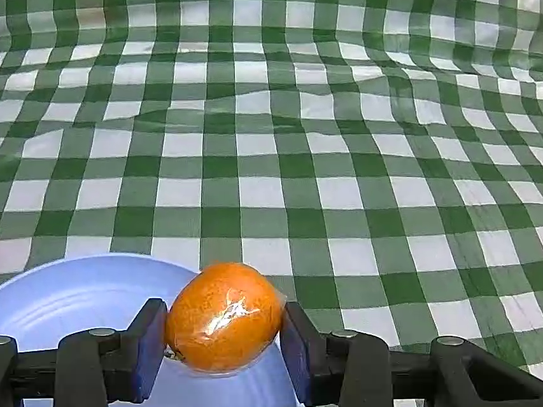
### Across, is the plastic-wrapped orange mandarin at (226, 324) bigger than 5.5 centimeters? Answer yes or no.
no

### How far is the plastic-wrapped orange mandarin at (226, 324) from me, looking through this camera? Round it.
0.13 meters from the camera.

